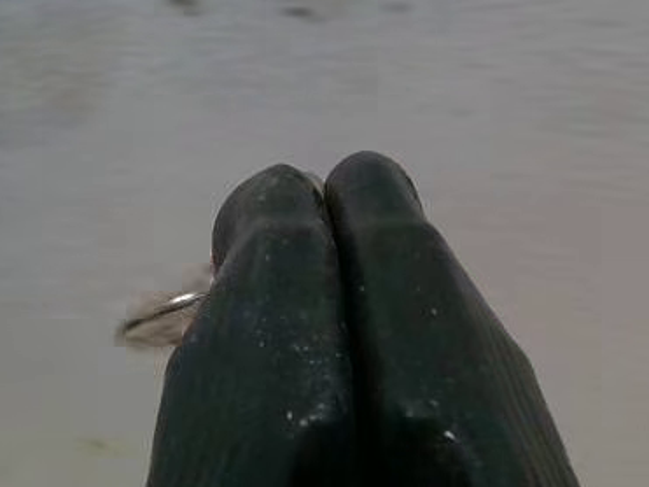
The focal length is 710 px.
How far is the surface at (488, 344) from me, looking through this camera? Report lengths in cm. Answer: 6.6 cm
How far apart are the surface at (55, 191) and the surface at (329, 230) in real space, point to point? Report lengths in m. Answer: 0.160 m
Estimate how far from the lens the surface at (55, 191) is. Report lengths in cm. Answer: 21.6 cm
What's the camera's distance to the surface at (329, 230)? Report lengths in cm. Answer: 8.1 cm
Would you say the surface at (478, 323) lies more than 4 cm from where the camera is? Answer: Yes
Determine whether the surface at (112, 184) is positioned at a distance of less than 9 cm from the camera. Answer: No
